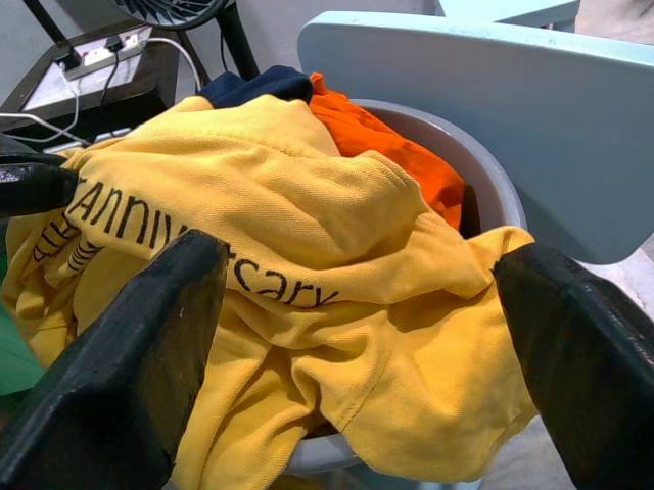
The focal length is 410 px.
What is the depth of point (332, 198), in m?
0.22
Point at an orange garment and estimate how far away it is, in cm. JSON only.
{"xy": [358, 132], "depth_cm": 32.9}
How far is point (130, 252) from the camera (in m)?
0.22
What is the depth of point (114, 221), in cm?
21.5
